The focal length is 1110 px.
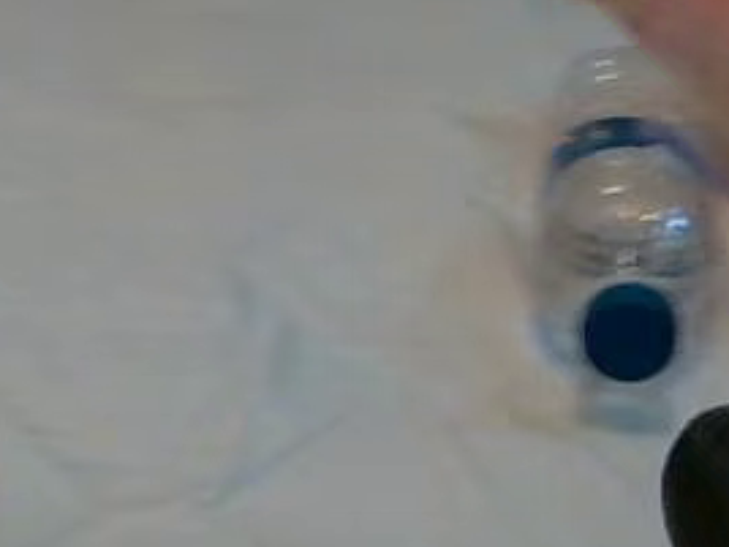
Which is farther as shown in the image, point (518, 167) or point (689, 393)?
point (518, 167)

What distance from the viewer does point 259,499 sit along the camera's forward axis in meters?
0.329

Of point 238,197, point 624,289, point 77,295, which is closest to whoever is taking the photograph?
point 624,289

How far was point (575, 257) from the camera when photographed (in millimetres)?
386

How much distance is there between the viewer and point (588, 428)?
36.5 cm

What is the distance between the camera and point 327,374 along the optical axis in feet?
1.243

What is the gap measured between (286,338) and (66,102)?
23.1 cm

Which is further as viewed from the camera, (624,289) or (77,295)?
(77,295)

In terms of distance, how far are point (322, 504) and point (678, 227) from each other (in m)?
0.152

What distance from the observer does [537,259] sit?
0.450m

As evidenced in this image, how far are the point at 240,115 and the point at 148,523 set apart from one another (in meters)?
0.278

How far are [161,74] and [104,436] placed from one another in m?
0.293

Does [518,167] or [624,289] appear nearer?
[624,289]

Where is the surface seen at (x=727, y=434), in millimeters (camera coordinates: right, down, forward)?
(31, 14, 98)

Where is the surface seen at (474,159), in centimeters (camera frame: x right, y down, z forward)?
(5.0, -5.1, 52.0)

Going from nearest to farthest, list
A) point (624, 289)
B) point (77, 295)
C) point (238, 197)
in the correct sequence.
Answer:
point (624, 289) → point (77, 295) → point (238, 197)

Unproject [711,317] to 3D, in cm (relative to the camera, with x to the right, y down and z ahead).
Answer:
(12.5, 1.7, 41.9)

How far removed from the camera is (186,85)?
0.581m

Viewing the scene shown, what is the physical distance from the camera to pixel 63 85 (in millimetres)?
573

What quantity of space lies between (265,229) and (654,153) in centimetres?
15.4

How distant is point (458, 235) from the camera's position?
1.512 feet

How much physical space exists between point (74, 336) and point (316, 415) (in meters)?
0.094

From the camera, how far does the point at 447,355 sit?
1.286 feet
